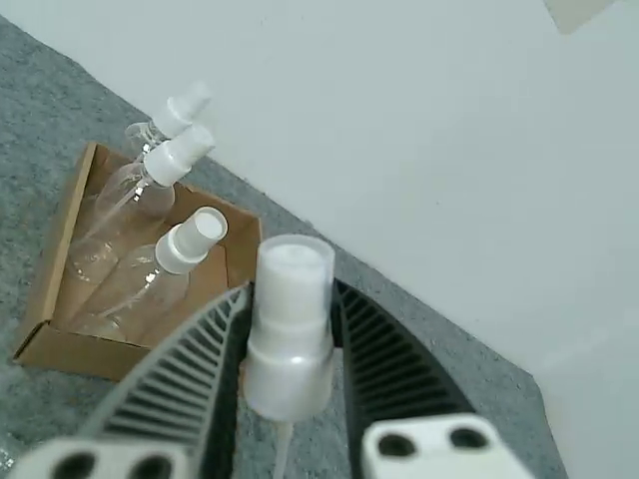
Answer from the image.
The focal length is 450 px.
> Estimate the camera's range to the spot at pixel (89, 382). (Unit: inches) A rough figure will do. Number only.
10
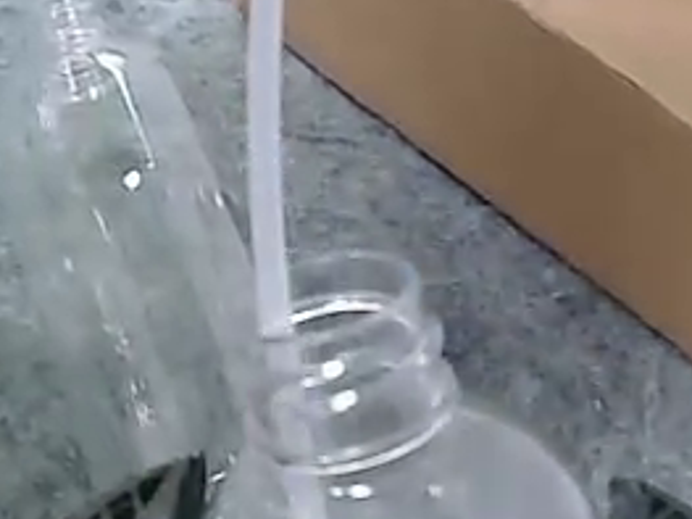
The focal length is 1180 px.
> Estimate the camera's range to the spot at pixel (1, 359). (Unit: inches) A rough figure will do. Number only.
8
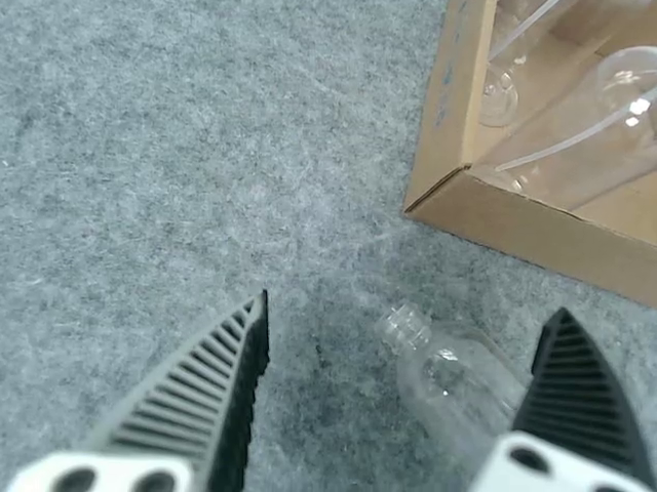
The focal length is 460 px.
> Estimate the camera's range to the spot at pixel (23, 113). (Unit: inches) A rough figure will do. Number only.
7
